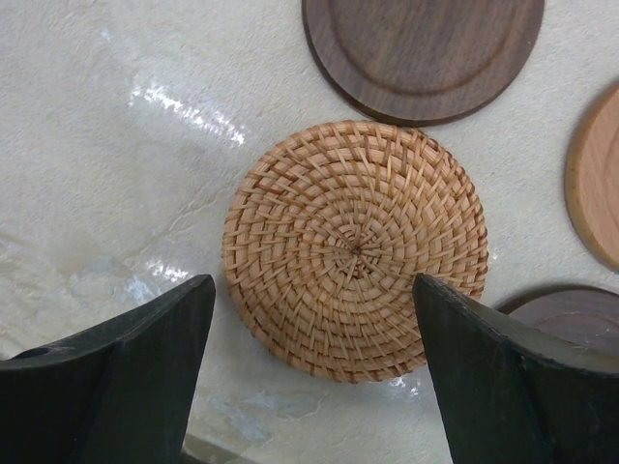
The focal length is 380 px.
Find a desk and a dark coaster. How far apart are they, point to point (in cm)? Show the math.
Desk: at (116, 145), depth: about 15.5 cm
Dark coaster: at (423, 48), depth: about 14.2 cm
Difference in the image plane: about 12.7 cm
Depth difference = 15.5 - 14.2 = 1.3 cm
Total distance = sqrt(difference in the image plane^2 + depth difference^2) = sqrt(12.7^2 + 1.3^2) = 12.8 cm
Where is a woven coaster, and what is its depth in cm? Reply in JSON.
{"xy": [353, 251], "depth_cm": 15.5}
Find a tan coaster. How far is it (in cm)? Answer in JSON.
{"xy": [600, 184], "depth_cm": 14.7}
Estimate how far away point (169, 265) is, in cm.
16.0
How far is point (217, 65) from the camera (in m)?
0.15
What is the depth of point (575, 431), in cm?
6.0
